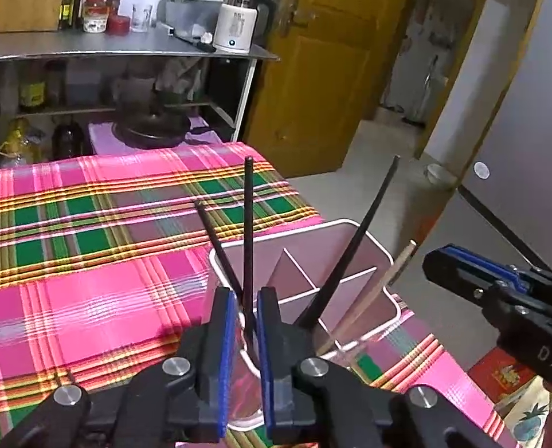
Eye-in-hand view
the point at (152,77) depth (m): 1.40
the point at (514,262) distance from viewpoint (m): 0.93
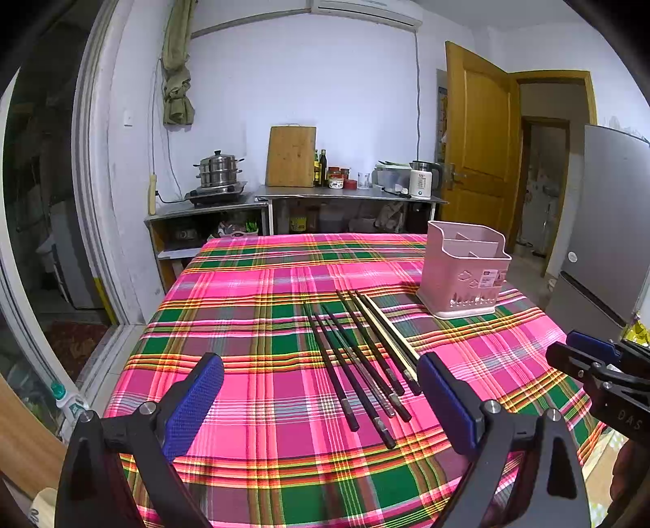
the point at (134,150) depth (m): 0.90
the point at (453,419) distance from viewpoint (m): 0.07
